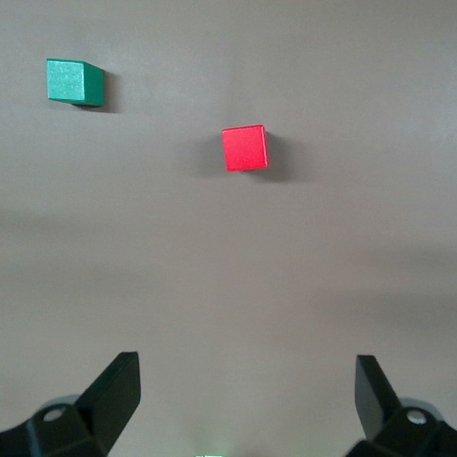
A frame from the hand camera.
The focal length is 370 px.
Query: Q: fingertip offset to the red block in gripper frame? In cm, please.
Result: left 2 centimetres / up 13 centimetres / forward 29 centimetres
